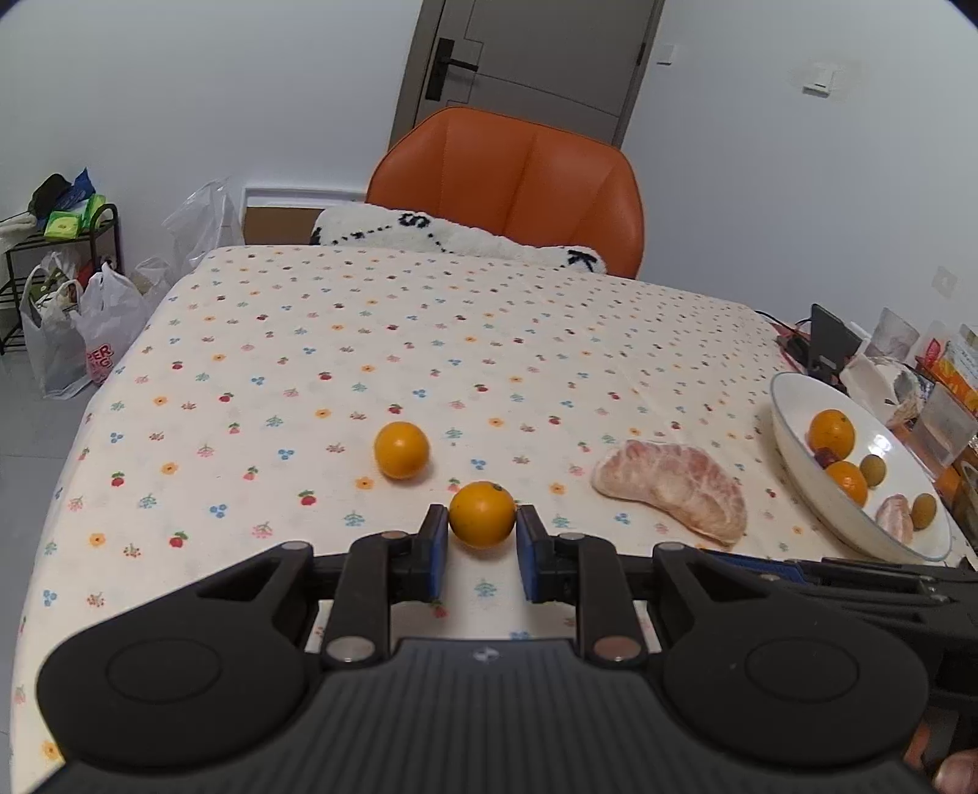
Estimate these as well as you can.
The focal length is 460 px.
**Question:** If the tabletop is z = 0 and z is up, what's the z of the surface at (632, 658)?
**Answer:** ~9.0 cm

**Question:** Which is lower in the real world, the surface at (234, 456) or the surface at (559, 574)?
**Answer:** The surface at (234, 456)

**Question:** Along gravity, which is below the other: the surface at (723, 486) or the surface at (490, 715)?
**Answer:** The surface at (723, 486)

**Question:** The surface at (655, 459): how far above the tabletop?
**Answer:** ~1.6 cm

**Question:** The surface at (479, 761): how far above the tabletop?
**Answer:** ~9.4 cm

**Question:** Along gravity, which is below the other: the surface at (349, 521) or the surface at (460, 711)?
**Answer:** The surface at (349, 521)

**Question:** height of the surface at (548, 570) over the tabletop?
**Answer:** ~6.1 cm

